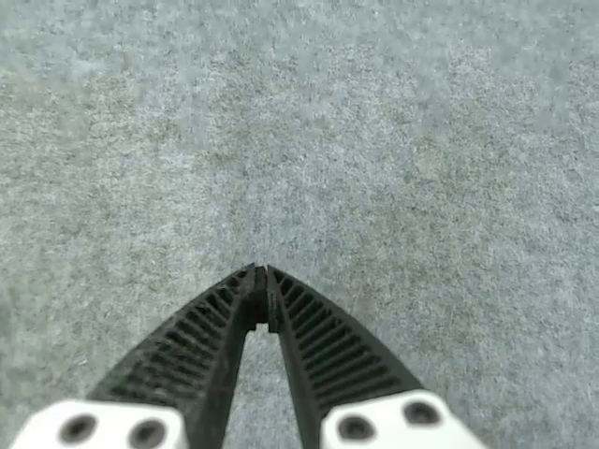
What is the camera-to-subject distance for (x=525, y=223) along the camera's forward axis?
23.3cm

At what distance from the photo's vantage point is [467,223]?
22.8 cm

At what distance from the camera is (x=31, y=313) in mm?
183

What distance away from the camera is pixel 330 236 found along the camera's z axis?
21.5 cm

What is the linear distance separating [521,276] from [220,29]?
8.29 inches

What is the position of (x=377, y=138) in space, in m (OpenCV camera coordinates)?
(0.046, -0.045, 0.235)

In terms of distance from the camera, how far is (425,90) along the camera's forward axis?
0.822 ft

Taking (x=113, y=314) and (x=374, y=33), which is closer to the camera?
(x=113, y=314)

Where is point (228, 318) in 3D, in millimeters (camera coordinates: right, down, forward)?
(-17, 25, 108)

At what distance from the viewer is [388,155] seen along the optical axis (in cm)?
23.3

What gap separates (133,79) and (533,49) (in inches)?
9.66

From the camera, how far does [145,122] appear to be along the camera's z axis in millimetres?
216

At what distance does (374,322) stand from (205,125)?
13.0cm

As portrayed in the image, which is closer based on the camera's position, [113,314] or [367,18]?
[113,314]

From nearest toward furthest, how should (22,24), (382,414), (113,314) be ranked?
1. (382,414)
2. (113,314)
3. (22,24)

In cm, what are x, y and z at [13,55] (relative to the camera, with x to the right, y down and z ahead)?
(-14.4, -8.4, 21.7)

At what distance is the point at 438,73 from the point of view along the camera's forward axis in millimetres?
256

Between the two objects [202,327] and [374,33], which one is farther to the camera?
[374,33]

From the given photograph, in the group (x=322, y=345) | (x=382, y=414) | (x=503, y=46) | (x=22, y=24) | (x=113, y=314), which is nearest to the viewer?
(x=382, y=414)

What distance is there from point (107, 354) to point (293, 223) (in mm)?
102

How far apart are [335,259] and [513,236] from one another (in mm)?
100

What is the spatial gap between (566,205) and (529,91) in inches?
2.95

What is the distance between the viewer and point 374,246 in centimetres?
21.7
